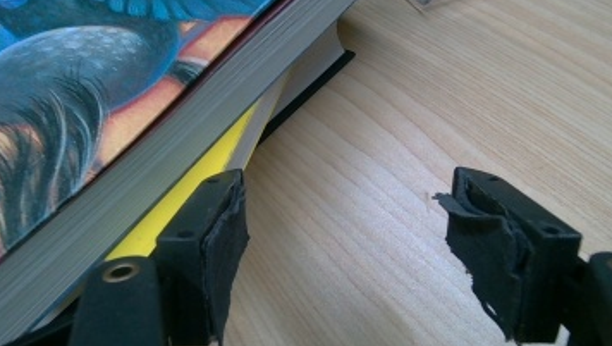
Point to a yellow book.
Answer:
[171,210]

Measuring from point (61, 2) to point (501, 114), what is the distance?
180 millimetres

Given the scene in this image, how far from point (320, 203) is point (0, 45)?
0.371 ft

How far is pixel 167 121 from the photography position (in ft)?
0.280

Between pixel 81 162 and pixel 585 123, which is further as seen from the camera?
pixel 585 123

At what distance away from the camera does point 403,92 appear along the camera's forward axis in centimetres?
18.6

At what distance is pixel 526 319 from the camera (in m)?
0.070

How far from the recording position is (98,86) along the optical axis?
9.1cm

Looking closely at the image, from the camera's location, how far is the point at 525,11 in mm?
218

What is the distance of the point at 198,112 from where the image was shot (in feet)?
0.305

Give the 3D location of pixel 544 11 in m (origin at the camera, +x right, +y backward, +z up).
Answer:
(0.143, -0.218, 0.097)

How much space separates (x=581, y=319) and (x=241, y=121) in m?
0.090

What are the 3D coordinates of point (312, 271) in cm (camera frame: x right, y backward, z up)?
(0.2, -13.9, -3.6)

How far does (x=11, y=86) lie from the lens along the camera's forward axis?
94 mm

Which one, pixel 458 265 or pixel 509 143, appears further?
pixel 509 143

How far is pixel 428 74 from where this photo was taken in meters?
0.192

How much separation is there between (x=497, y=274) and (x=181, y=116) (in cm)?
7.9

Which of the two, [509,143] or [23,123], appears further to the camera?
[509,143]
